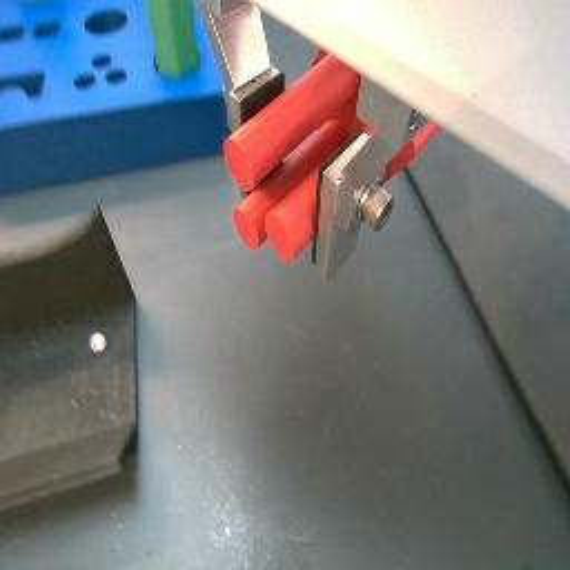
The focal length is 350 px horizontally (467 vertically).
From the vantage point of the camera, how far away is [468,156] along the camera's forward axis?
28.4 cm

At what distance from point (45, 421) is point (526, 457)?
300 mm

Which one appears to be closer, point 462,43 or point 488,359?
point 462,43

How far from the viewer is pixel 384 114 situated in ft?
0.315

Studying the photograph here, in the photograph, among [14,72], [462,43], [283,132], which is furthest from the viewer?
[14,72]

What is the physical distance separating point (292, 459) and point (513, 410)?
5.90 inches

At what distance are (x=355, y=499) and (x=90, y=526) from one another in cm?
15.2

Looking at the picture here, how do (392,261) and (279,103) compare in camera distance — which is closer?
(279,103)

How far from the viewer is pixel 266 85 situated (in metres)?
0.135

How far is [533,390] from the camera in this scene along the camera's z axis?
8.81 inches

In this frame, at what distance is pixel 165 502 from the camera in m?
0.201

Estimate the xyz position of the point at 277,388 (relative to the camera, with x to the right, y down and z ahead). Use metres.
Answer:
(-0.001, 0.052, 0.233)

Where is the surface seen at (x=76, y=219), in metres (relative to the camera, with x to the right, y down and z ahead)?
(-0.173, -0.042, 0.296)

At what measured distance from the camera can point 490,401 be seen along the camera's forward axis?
0.232m

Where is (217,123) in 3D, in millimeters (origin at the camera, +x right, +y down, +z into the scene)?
(-56, -110, 316)

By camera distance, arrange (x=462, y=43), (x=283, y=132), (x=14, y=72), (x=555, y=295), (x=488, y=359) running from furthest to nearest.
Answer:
(x=14, y=72) > (x=488, y=359) > (x=555, y=295) > (x=283, y=132) > (x=462, y=43)

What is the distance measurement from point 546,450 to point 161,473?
9.48 inches

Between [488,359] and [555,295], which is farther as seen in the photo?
[488,359]

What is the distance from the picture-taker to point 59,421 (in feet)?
0.696

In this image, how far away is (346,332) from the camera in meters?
0.254

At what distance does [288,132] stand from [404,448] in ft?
0.553

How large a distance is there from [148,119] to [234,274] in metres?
0.130

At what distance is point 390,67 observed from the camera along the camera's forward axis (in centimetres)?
7.2
